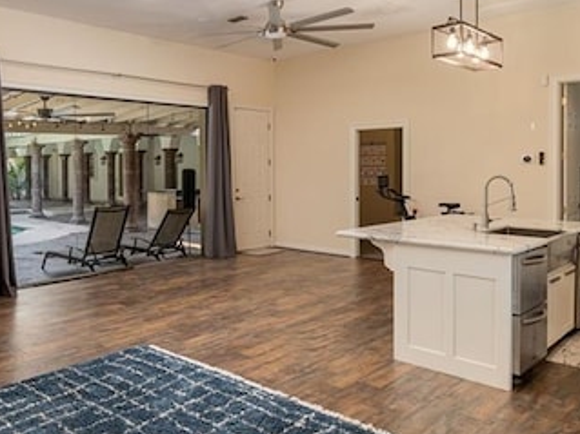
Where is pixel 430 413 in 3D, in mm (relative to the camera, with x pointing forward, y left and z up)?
(3282, -742, -1093)

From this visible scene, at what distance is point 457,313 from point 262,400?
1.48 meters

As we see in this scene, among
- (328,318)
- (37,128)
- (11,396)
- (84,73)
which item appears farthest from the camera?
(37,128)

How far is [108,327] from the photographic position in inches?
174

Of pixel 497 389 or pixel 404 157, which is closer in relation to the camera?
pixel 497 389

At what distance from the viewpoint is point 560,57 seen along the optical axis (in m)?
6.57

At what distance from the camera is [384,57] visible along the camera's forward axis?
7.72 meters

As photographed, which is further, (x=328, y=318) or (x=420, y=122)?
(x=420, y=122)

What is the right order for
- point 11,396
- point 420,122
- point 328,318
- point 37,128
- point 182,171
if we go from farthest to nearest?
point 182,171
point 37,128
point 420,122
point 328,318
point 11,396

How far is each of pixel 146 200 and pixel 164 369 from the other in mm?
9043

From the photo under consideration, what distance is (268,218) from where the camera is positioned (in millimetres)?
8925

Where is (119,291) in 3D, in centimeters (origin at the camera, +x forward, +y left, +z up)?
(568, 195, -84)

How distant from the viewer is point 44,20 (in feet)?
18.3

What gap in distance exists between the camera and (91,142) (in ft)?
39.7

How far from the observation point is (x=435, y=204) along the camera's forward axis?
24.9 feet

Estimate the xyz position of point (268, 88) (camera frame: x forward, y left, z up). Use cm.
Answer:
(881, 42, 222)

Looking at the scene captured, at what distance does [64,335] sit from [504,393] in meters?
3.19

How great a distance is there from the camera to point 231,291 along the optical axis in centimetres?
589

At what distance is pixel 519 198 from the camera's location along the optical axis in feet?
22.9

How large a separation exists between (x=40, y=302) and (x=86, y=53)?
10.2 feet

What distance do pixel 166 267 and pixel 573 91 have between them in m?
5.54

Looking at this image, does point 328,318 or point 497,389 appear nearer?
point 497,389

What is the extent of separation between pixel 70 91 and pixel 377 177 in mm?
4737
